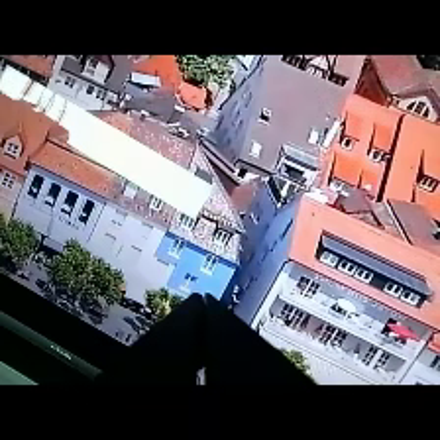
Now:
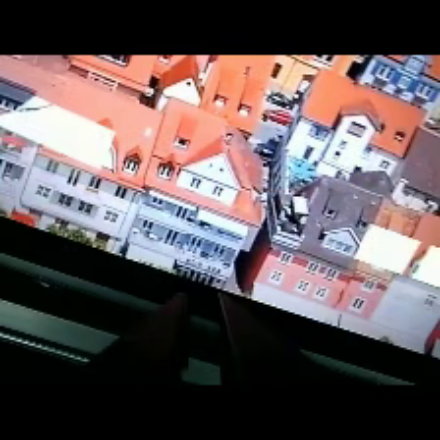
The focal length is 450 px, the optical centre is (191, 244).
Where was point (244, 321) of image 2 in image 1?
on the gripper
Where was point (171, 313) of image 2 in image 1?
on the gripper
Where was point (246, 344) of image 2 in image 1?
on the gripper
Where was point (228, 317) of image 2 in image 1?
on the gripper
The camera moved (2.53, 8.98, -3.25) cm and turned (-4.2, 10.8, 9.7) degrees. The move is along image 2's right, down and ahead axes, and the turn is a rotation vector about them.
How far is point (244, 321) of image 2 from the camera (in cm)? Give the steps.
Match in image 1: it moves with the camera, so can't triangulate
Estimated depth ≈ 16.1 cm
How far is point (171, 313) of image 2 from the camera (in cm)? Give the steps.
Match in image 1: it moves with the camera, so can't triangulate
Estimated depth ≈ 17.0 cm
